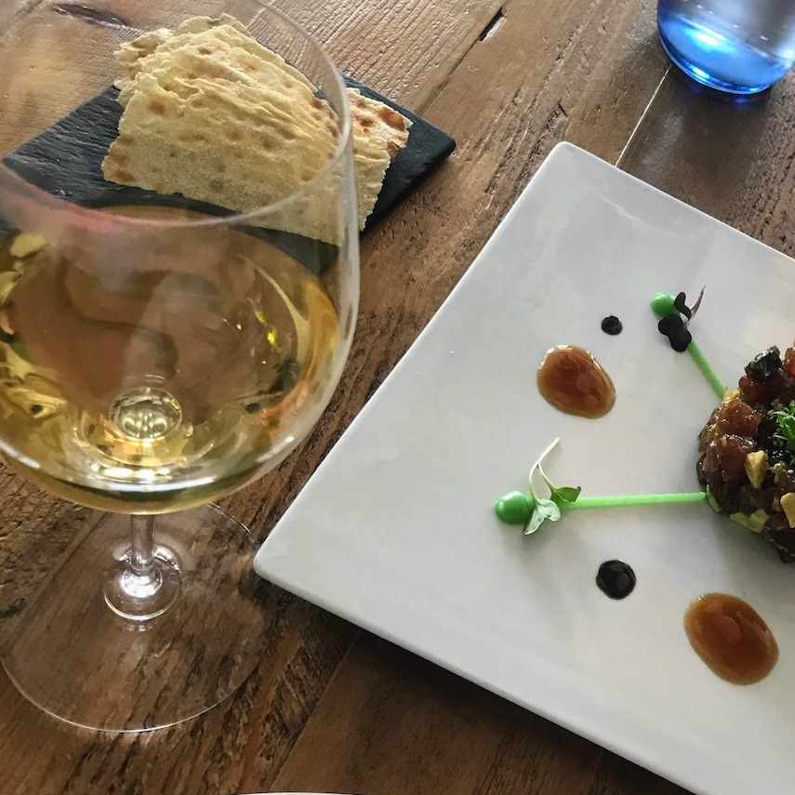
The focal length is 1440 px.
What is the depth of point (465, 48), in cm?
61.9
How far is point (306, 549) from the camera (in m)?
0.436
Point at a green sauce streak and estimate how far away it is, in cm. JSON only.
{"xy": [526, 506], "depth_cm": 46.5}
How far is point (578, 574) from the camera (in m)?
0.462
